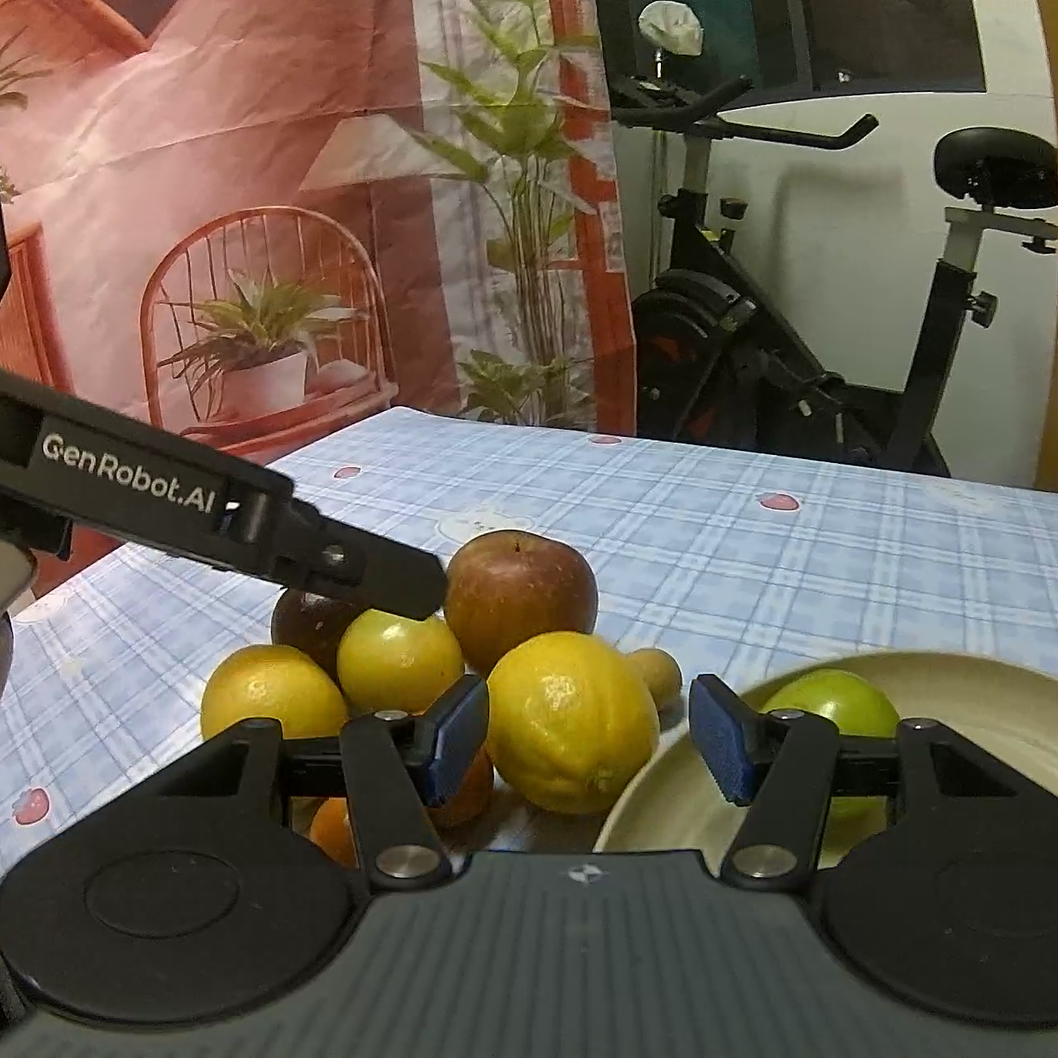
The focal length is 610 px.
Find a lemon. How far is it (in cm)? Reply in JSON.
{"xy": [572, 723], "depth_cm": 16.0}
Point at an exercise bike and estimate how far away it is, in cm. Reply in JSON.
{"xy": [920, 356], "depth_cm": 81.5}
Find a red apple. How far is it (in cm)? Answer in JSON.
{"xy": [518, 594], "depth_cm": 21.4}
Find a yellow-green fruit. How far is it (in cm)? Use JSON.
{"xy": [399, 659], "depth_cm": 18.5}
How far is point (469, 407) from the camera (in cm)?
105.8
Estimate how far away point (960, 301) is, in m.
0.718
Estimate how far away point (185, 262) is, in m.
0.698
